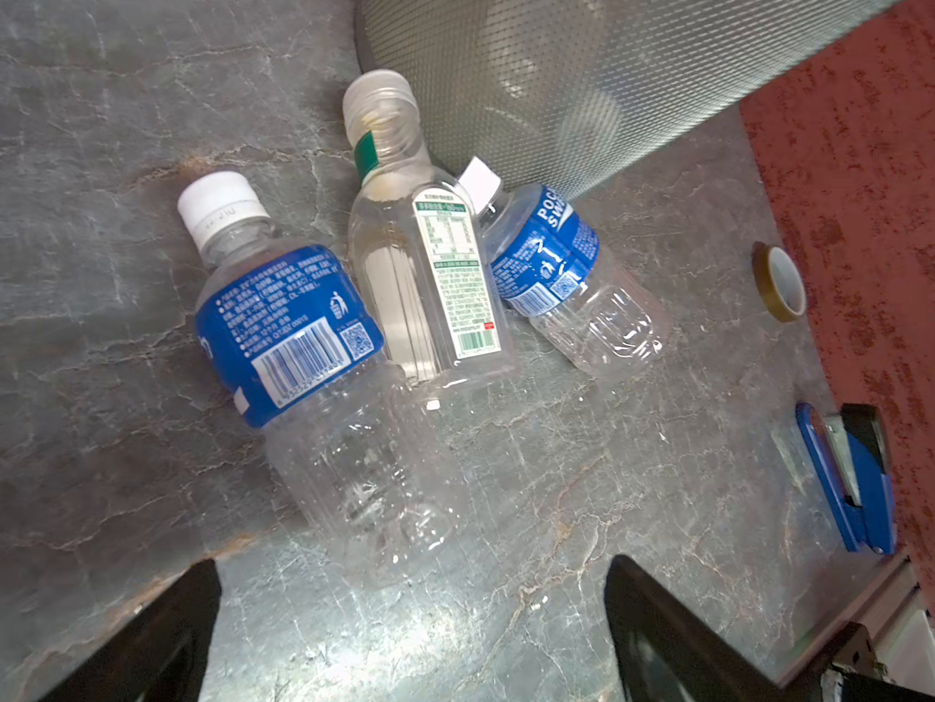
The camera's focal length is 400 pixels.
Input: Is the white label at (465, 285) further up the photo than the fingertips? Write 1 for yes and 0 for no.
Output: 1.
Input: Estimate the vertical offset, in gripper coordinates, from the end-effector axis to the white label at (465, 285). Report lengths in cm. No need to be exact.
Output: Up: 3 cm.
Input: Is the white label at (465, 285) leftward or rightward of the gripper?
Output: Right.
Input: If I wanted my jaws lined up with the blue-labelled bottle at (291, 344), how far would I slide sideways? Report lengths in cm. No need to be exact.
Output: Left: 4 cm.
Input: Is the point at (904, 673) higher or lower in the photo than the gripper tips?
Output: Lower.
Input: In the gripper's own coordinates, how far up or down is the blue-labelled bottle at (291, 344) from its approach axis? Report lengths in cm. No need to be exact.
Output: Up: 3 cm.
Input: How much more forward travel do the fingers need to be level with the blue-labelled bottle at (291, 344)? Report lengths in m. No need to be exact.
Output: About 0.06 m.
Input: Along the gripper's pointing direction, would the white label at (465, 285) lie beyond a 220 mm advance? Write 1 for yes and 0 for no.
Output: 0
